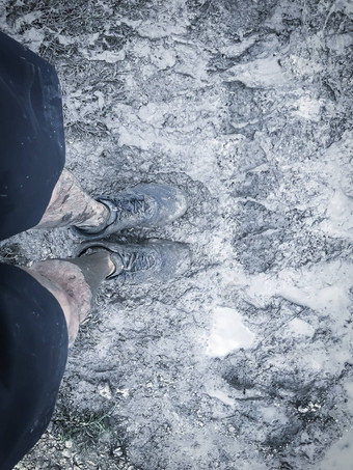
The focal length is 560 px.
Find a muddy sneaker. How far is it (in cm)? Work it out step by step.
Position in the image: (138, 210)
Opposite edges: (74, 229), (185, 194)
Apparent size = sqrt((185 - 74)^2 + (229 - 194)^2) = 116 px
Physical size ≈ 28.0 cm
Depth = focal length * physical size / apparent size = 560 * 28.0 / 116 = 135.2 cm
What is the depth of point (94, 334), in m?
1.47
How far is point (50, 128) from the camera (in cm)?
100.5
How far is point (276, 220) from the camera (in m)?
1.38
